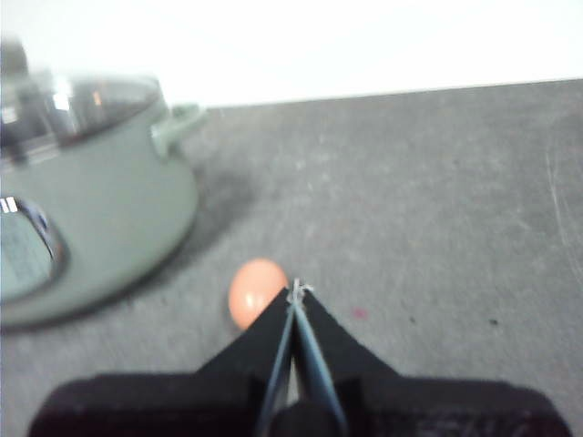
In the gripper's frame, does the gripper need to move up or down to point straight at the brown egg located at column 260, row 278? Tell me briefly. The gripper should go down.
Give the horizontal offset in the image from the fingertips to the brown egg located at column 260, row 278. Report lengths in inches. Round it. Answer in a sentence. Laterally, the brown egg located at column 260, row 278 lies away from the gripper tips by 1 in left.
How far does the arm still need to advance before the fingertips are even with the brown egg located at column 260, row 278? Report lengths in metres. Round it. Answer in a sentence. The remaining forward travel before the fingers are even with the brown egg located at column 260, row 278 is 0.14 m.
